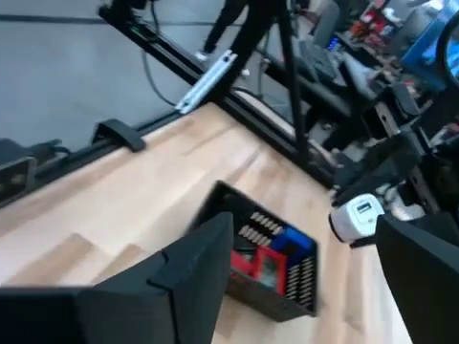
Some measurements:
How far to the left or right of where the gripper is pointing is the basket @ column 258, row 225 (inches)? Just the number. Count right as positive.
-1.3
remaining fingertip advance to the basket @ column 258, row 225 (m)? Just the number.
0.247
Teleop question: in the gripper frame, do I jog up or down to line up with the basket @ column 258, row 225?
down
